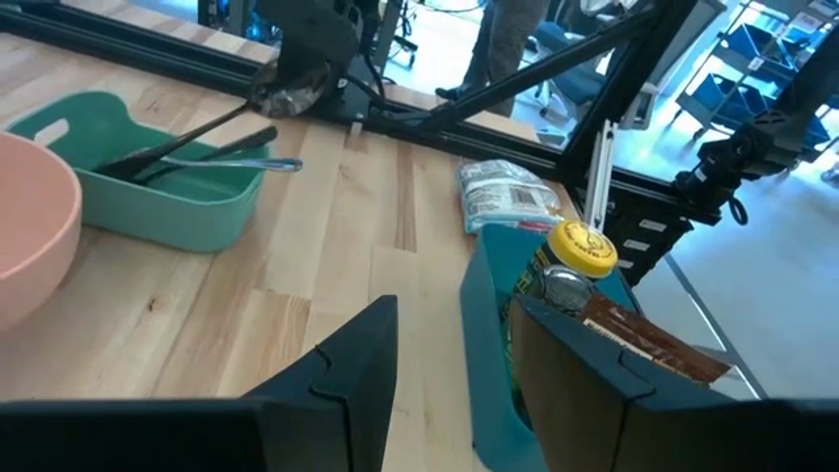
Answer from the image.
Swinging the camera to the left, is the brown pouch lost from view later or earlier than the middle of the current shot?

Earlier.

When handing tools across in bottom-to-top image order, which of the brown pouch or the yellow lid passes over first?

The brown pouch.

